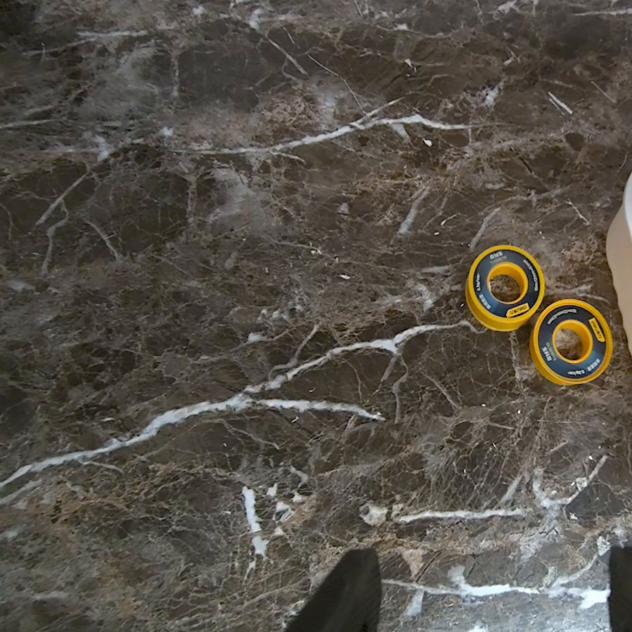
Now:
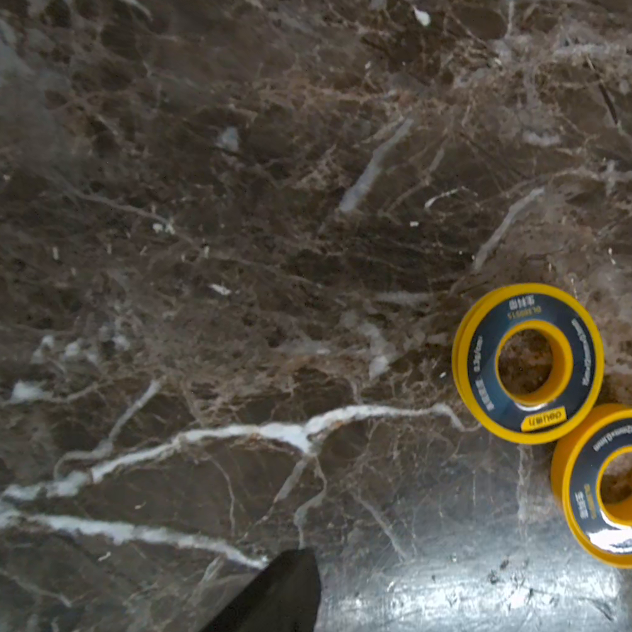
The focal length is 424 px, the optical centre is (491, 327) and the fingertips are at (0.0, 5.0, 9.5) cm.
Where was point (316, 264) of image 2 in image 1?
[390, 259]
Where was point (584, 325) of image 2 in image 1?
[530, 261]
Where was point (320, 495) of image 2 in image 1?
[404, 375]
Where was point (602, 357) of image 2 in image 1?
[543, 277]
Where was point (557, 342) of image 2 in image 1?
[518, 273]
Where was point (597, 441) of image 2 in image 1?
[548, 319]
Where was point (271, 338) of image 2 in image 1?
[372, 297]
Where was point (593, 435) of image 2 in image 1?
[546, 316]
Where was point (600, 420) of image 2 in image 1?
[548, 307]
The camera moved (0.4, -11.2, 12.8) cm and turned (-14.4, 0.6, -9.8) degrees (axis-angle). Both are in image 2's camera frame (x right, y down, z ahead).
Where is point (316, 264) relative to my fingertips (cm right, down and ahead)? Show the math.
Match in image 1: (390, 259)
Lens distortion: small
Without the rotation = (390, 259) rotated by (14.4, -0.6, 9.8) degrees = (401, 124)
Disparity in y = 124 - 264 = -140 px
Pixels from centre = 124 - 327 = -203 px
Depth = (focal length × move down - pixels from centre × move ahead) / disparity = (424 × (-11.2) - (-203) × 12.8) / (-140) = (-4748.8 - (-2598.4)) / (-140) = -2150.4 / (-140) = 15.4 cm
Right of the camera ≈ -6.3 cm
Down from the camera ≈ -2.1 cm
From the fingertips = (right, down, depth) - fingertips = (-6.3, -2.1, 15.4) - (0.0, 5.0, 9.5) = (-6.3, -7.1, 5.9) cm
Between the fingers? no
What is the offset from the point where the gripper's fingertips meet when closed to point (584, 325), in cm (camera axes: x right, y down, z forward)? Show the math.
Match in image 1: (530, 261)
Lens distortion: small
Without the rotation = (530, 261) rotated by (14.4, -0.6, 9.8) degrees = (549, 154)
Disparity in y = 154 - 325 = -171 px
Pixels from centre = 154 - 327 = -173 px
Depth = (focal length × move down - pixels from centre × move ahead) / disparity = (424 × (-11.2) - (-173) × 12.8) / (-171) = (-4748.8 - (-2214.4)) / (-171) = -2534.4 / (-171) = 14.8 cm
Right of the camera = (x - centre x) × depth / focal length = (584 - 491) × 14.8 / 424 = 3.2 cm
Down from the camera = (y - centre y) × depth / focal length = (325 - 327) × 14.8 / 424 = -0.1 cm
From the fingertips = (right, down, depth) - fingertips = (3.2, -0.1, 14.8) - (0.0, 5.0, 9.5) = (3.2, -5.1, 5.3) cm
Between the fingers? no
